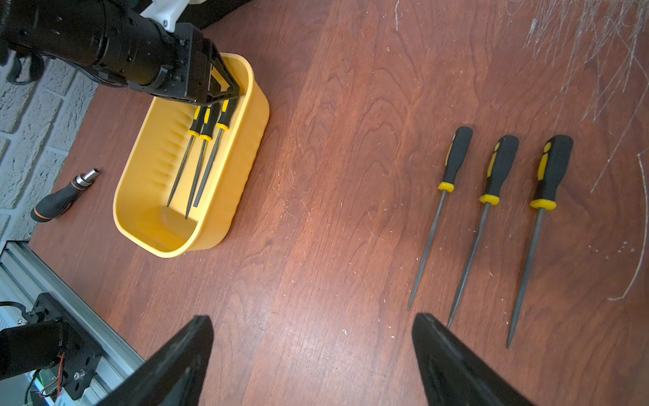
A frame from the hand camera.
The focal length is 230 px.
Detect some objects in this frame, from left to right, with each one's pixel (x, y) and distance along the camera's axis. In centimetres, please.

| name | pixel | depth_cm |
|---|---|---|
| black screwdriver handle | [53, 205] | 43.2 |
| yellow plastic bin | [141, 213] | 32.7 |
| black screwdriver handle | [229, 106] | 33.8 |
| black screwdriver handle | [458, 149] | 22.1 |
| black screwdriver handle | [502, 158] | 20.6 |
| black screwdriver handle | [553, 165] | 19.2 |

